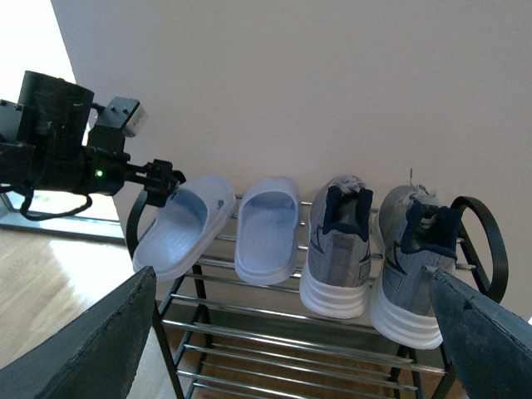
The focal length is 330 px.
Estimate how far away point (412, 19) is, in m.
0.451
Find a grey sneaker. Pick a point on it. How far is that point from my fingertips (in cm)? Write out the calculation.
Where the fingertips would meet: pixel (292, 277), depth ≈ 10.0 cm
Grey sneaker: pixel (333, 284), depth ≈ 36.1 cm
Ahead = object depth − fingertip depth = 36.1 − 10.0 = 26.1 cm
Right of the fingertips ≈ 6.6 cm
Down from the fingertips ≈ 6.6 cm
Total distance = √(ahead² + right² + down²) = √(26.1² + 6.6² + 6.6²) = 27.7 cm
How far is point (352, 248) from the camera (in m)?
0.338
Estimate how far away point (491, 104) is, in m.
0.492
